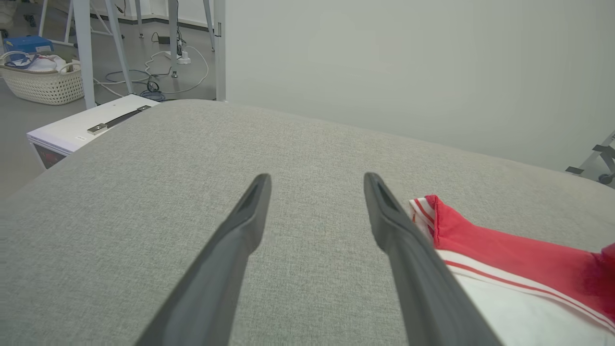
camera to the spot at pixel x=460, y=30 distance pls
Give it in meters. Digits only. 0.550
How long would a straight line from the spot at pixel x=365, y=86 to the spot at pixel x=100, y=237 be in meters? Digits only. 0.638
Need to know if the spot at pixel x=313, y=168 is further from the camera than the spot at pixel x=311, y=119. no
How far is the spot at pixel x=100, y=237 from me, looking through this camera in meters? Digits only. 0.195
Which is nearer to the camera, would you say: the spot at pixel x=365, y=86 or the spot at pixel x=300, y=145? spot at pixel x=300, y=145
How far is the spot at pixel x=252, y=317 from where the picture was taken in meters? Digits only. 0.170
